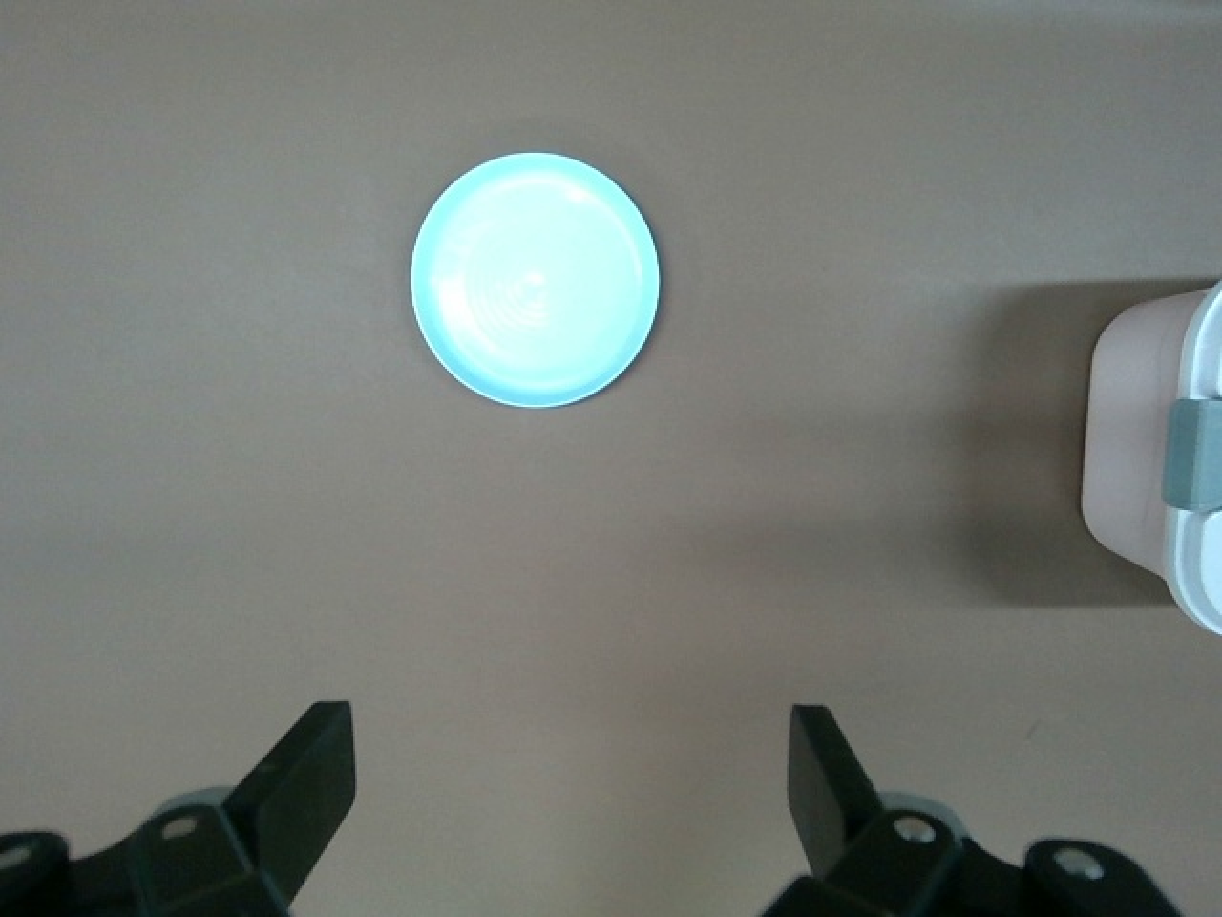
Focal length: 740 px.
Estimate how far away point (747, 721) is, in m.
0.619
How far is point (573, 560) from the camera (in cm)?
60.1
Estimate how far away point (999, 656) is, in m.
0.607
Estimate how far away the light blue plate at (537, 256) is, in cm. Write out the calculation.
Real size: about 18.5 cm
Opposite edges: (535, 153), (535, 405)
Size in pixels = 405 - 153 = 252 px
Distance from the camera = focal length * real size / size in pixels = 740 * 18.5 / 252 = 54.3 cm
